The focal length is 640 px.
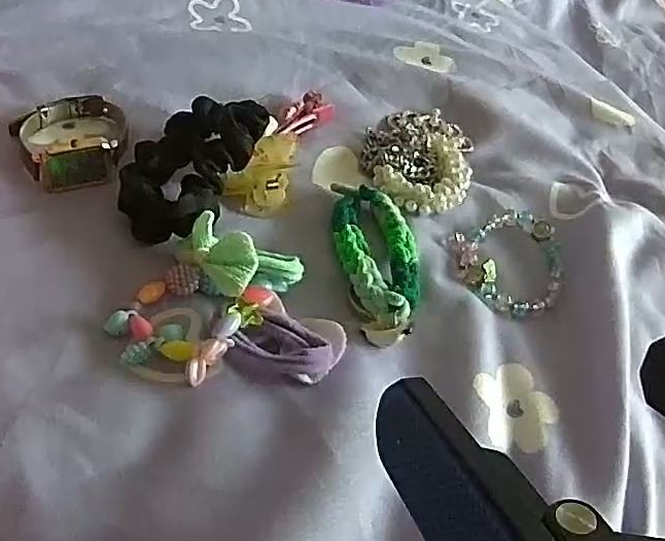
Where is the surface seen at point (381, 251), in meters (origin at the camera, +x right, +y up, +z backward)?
(0.023, 0.008, -0.292)

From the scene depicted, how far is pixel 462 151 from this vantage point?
1.187 feet

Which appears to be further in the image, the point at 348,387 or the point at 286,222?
the point at 286,222

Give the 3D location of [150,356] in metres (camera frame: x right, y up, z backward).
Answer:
(-0.066, -0.032, -0.226)

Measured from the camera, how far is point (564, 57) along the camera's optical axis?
1.688 ft

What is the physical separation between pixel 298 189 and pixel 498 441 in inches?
6.16

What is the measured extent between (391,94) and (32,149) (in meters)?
0.22

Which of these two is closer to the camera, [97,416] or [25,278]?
[97,416]

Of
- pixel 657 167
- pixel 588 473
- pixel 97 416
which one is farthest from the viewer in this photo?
pixel 657 167

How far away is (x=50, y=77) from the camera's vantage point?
0.32m

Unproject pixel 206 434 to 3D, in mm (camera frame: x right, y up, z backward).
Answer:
(-40, -55, -208)

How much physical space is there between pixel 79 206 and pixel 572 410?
234 mm

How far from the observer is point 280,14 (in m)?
0.41

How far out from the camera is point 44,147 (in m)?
0.29

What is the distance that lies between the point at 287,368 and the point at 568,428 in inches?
4.65

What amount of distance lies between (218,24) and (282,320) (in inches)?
9.40

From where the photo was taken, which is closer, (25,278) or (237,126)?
(25,278)

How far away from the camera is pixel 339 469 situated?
0.21 meters

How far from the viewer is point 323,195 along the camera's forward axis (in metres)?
0.32

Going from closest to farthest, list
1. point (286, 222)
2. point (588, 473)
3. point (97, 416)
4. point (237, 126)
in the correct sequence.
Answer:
point (97, 416) < point (588, 473) < point (237, 126) < point (286, 222)

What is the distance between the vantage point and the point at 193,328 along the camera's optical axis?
0.791ft

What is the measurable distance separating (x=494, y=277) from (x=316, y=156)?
11.3cm

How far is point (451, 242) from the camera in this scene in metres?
0.31
